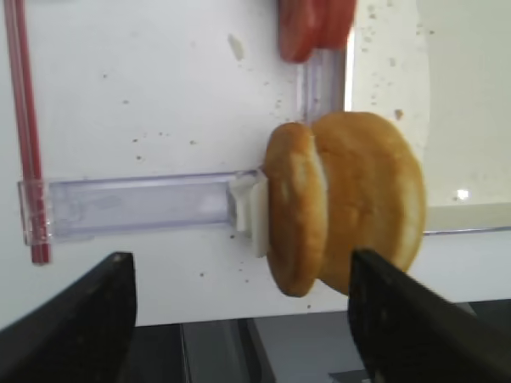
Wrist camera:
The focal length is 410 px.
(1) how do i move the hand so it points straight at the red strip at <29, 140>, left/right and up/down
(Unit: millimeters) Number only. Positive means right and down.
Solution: [-123, -5]
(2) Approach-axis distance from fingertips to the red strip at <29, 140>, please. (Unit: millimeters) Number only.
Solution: 136
